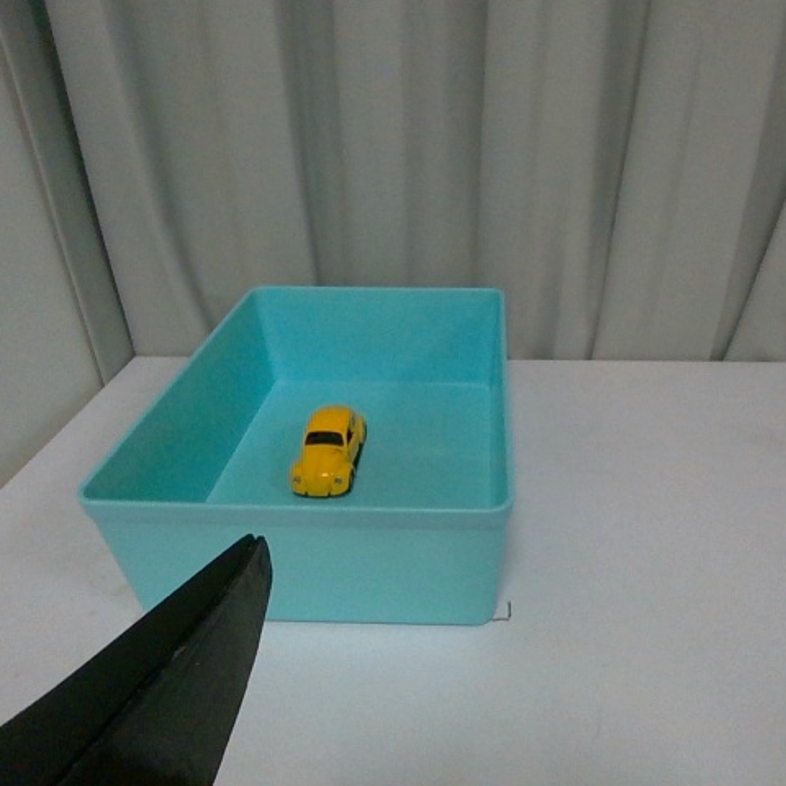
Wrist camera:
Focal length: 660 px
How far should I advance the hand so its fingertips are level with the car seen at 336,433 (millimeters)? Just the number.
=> 346
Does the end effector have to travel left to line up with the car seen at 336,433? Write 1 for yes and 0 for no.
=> 1
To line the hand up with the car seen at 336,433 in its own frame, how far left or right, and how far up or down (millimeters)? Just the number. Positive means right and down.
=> [-107, 202]
